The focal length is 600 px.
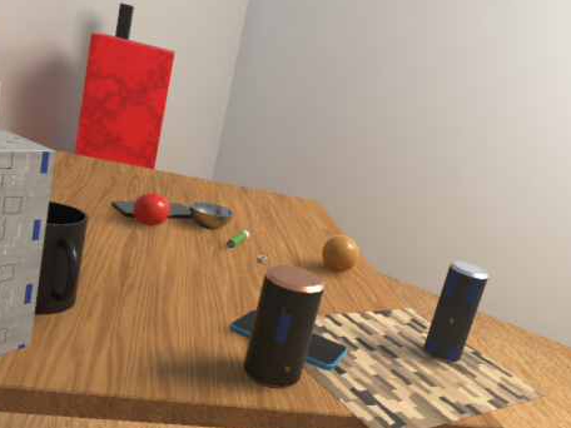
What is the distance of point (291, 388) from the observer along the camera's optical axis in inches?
25.79

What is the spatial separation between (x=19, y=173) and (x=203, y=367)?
0.273 m

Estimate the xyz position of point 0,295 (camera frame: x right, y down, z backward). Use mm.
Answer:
(-266, 77, -579)

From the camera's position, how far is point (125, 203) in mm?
1161

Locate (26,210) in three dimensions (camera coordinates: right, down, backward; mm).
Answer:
(-239, -3, -573)

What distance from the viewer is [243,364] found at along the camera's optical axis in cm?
67.1

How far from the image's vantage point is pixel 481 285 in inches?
30.57

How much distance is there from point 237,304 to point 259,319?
0.206 metres

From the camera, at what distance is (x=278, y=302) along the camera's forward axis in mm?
622

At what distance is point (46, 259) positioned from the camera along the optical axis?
67.8 centimetres

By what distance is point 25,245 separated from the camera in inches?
22.99

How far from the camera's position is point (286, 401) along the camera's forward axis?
0.628 m

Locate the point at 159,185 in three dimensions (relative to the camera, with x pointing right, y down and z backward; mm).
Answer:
(-284, -63, -1383)

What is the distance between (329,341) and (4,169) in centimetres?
43.1

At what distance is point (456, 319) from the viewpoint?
2.575 feet
